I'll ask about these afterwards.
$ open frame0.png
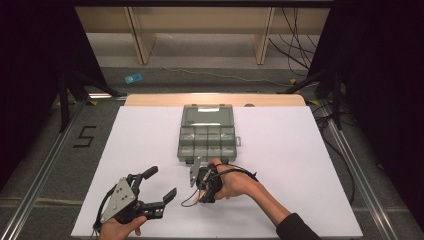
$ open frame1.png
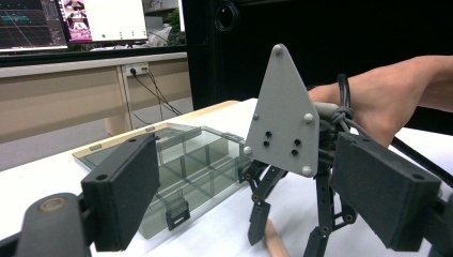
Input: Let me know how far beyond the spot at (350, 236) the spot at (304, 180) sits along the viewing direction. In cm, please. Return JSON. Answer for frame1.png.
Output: {"value_cm": 9.6}
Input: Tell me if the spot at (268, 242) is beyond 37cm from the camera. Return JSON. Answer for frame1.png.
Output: {"value": false}
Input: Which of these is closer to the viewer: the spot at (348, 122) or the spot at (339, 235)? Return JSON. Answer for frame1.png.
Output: {"value": "spot at (348, 122)"}
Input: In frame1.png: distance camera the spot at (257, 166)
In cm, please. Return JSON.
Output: {"value_cm": 22.9}
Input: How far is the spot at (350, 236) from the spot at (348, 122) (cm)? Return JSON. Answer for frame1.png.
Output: {"value_cm": 14.0}
